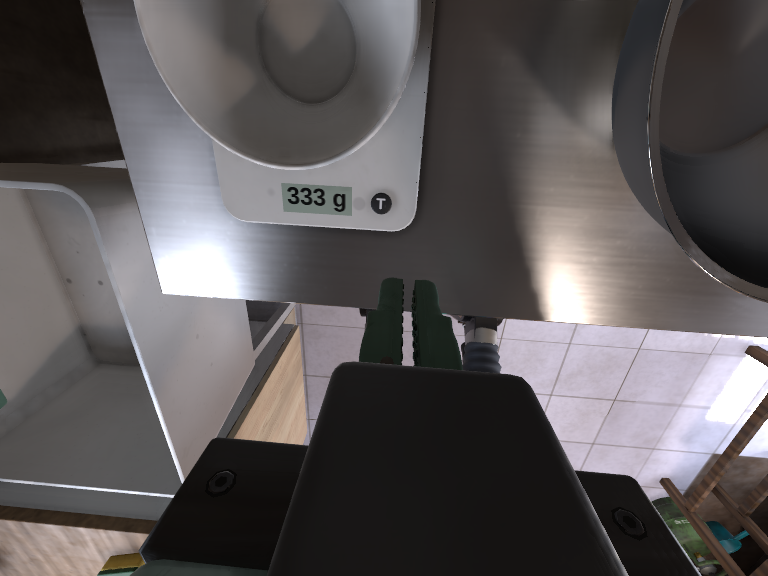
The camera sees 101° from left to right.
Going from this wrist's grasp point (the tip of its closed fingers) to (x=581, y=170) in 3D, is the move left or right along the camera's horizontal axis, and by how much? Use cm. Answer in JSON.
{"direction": "right", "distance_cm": 15.2}

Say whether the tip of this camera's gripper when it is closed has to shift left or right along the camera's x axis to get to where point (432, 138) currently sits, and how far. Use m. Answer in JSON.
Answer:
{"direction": "right", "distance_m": 0.027}

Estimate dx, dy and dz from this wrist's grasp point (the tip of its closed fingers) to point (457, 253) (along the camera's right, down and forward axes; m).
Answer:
(0.057, -0.036, 0.131)

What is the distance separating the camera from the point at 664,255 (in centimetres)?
28.8

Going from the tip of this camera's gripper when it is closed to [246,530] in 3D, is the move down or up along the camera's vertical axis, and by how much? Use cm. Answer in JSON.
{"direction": "down", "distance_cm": 3.4}

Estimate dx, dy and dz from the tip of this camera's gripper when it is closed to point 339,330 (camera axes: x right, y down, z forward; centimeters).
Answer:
(-21.6, 19.1, 126.1)

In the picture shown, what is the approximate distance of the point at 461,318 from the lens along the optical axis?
2.764ft

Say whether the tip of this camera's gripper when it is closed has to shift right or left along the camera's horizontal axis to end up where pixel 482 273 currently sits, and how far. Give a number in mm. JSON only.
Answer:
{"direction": "right", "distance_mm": 83}

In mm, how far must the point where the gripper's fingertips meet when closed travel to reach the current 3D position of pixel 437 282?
150

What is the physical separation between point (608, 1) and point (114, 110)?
0.39 metres

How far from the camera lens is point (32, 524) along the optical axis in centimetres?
58.7

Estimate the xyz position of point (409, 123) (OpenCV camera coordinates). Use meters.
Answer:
(0.019, -0.125, 0.239)

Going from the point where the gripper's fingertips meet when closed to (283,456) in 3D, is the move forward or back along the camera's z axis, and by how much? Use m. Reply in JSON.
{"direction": "back", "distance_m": 0.110}

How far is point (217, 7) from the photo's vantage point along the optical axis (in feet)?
0.64

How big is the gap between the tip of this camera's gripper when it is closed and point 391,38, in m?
0.16

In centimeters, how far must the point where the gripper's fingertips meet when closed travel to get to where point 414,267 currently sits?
14.2

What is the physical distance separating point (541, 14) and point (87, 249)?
944 mm

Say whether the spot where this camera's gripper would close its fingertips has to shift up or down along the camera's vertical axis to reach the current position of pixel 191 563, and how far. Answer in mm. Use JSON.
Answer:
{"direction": "down", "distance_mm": 36}

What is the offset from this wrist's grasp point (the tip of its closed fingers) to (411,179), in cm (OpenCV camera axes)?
(1.0, -9.1, 8.8)

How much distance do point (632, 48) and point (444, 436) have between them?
219mm
